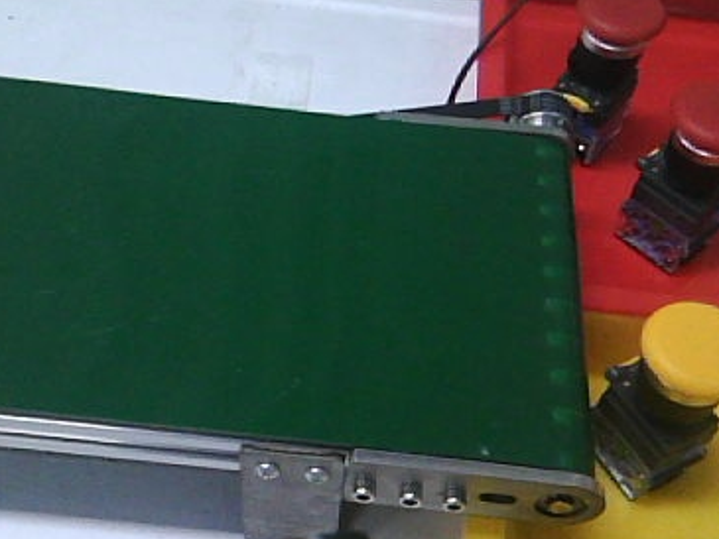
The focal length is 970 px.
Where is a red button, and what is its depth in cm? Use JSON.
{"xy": [623, 12], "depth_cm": 41.6}
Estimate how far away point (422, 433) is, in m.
0.302
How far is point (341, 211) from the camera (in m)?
0.353
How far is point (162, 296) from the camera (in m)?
0.327
